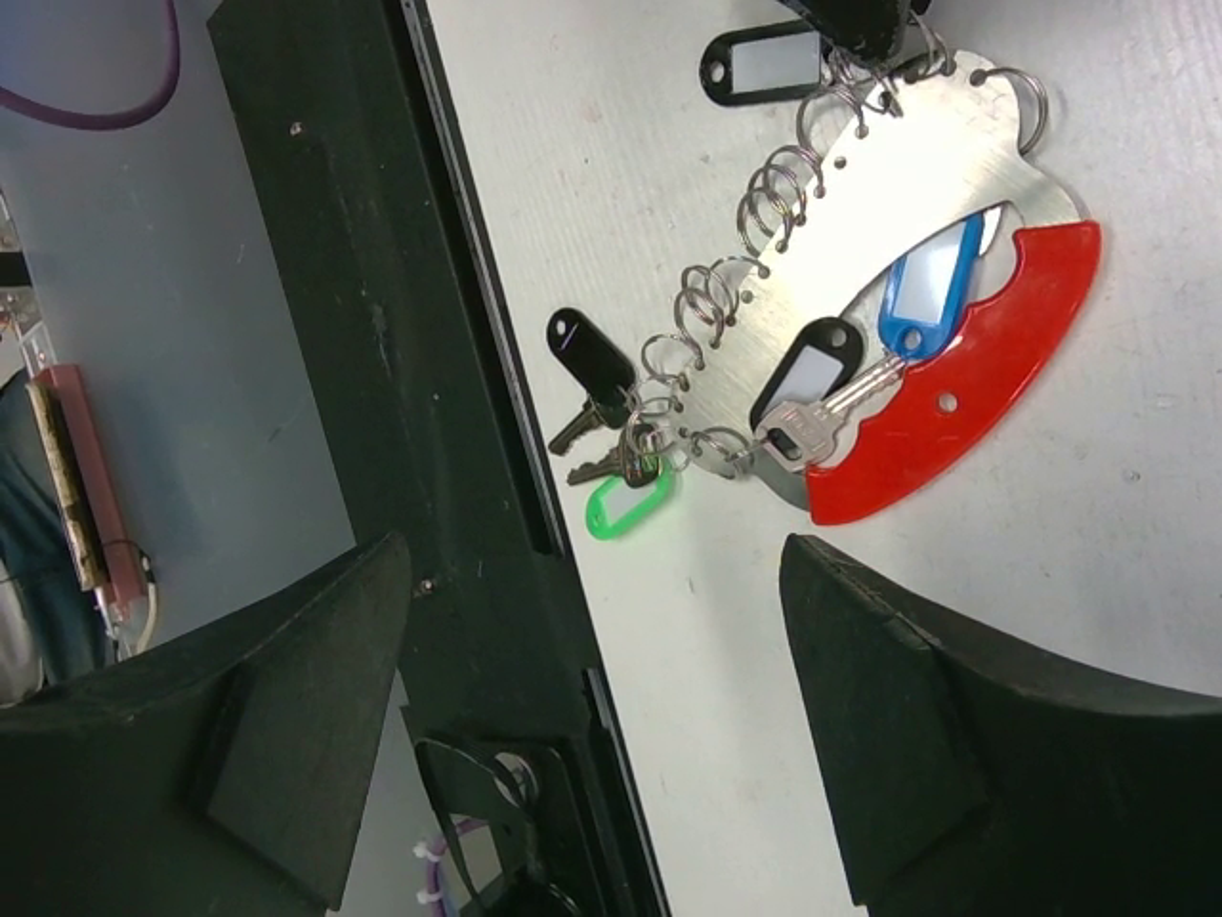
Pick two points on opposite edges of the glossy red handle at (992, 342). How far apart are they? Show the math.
Real size ≈ 11.3 cm
Edges: (833, 524), (1096, 224)
Apparent size = √((1096 - 833)² + (524 - 224)²) = 399 px
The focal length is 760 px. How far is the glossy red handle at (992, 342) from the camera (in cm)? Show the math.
Distance = focal length × real size / apparent size = 760 × 11.3 / 399 = 21.5 cm
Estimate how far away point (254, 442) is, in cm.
47.0
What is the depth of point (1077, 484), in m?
0.21
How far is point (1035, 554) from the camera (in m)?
0.22
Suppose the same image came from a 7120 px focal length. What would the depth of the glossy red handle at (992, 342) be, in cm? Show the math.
Distance = focal length × real size / apparent size = 7120 × 11.3 / 399 = 201.6 cm
